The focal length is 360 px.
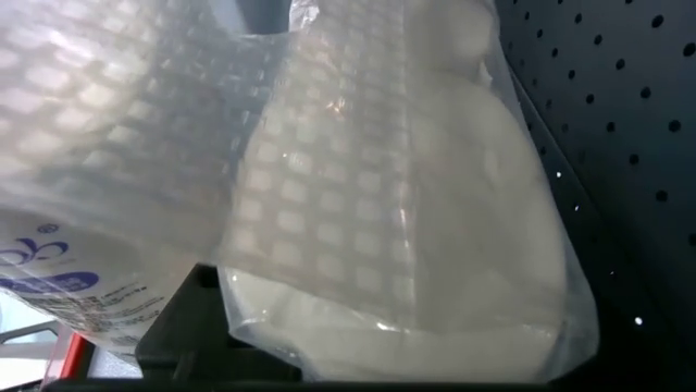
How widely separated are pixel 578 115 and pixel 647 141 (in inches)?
2.02

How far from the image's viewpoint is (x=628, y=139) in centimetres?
18.5

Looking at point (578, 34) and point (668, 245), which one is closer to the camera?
point (668, 245)

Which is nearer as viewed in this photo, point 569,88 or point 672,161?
point 672,161

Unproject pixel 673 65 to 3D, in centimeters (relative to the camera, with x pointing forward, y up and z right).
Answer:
(16.1, 5.9, 14.9)

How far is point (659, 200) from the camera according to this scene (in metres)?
0.170

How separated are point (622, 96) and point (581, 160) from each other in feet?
0.143

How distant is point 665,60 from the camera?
0.165m

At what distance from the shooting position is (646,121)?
0.175m

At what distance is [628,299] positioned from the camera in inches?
7.20

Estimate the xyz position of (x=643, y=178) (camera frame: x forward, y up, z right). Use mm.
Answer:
(177, 9, 149)

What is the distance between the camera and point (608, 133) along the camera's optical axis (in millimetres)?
198

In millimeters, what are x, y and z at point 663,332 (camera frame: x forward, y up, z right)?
(166, -64, 149)

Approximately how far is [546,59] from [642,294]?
0.535 feet

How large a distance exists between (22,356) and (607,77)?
1.055 meters

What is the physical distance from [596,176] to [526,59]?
114mm

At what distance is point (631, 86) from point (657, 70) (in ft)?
0.047

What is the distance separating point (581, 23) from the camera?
0.704 ft

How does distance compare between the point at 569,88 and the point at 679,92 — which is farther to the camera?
the point at 569,88

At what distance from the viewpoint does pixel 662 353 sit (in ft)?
0.544

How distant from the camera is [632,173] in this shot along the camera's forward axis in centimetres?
18.4
